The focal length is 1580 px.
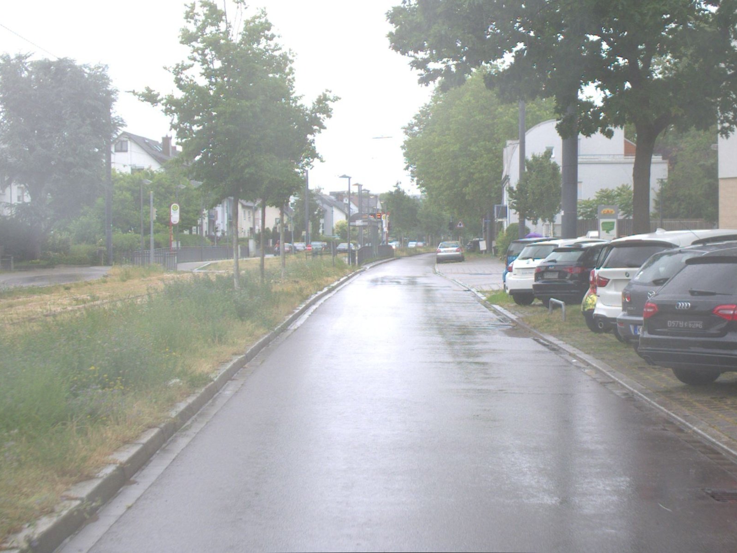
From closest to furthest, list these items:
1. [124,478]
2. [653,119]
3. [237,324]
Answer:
[124,478], [237,324], [653,119]

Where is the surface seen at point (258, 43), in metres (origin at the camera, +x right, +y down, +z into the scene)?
(-2.08, -4.35, 29.71)

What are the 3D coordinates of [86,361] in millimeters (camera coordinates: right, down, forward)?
(-2158, 651, 12130)

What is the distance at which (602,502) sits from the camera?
968cm

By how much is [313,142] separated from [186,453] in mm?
25456

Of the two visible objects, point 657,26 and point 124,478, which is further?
point 657,26

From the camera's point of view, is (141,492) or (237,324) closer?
(141,492)

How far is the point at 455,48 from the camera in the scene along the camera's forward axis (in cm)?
2663

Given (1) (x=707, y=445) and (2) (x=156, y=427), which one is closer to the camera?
(2) (x=156, y=427)

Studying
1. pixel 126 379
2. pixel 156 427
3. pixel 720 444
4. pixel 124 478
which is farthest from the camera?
pixel 126 379

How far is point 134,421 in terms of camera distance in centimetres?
1136

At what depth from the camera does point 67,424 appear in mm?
10591

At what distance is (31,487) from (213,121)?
2081 centimetres

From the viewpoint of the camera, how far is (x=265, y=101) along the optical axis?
1161 inches

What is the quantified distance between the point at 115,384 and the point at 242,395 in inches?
87.4

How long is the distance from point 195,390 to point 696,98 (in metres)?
16.5

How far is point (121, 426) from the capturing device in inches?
438

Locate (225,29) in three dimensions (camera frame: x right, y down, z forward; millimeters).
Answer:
(-2711, -4622, 29812)

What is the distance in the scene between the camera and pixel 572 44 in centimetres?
2874

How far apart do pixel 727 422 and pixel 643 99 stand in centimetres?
1525

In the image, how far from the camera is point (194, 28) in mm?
29137

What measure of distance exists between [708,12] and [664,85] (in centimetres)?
310

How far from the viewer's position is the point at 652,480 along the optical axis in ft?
34.4
